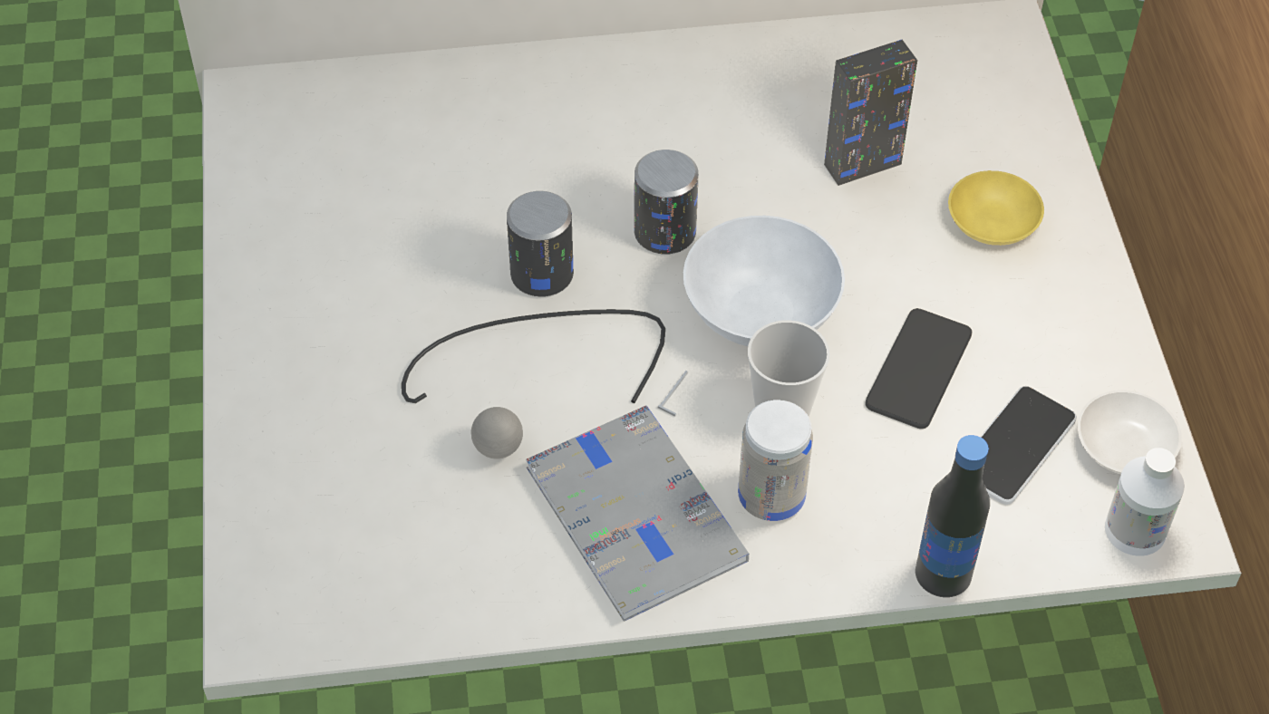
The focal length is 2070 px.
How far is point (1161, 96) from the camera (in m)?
2.75
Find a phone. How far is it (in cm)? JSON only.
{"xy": [918, 368], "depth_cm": 233.4}
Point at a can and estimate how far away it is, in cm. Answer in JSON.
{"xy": [540, 243], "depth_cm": 232.5}
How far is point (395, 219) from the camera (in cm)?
247.8
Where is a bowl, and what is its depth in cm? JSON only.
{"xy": [995, 207], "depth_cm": 248.7}
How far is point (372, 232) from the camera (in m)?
2.47
